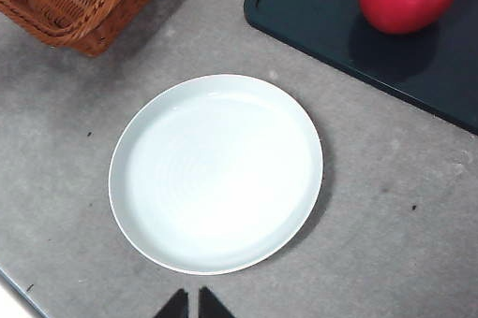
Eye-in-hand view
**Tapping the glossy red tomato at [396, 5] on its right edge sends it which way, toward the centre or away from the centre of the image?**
Toward the centre.

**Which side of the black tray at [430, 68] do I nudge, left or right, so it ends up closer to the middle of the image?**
Right.

